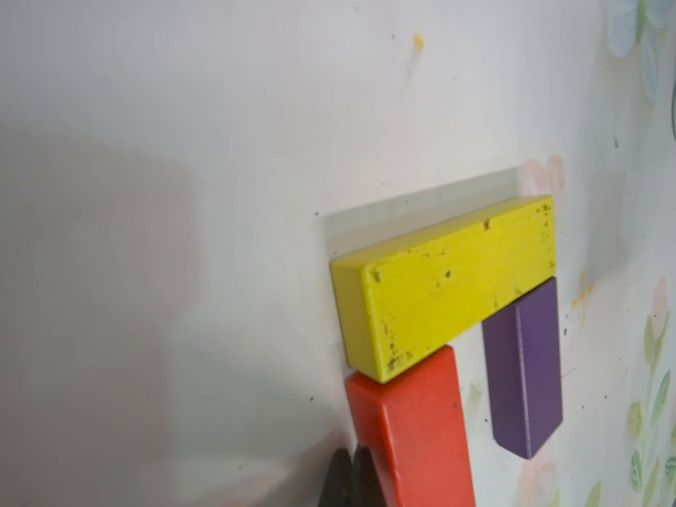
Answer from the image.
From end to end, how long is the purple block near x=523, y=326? 60 mm
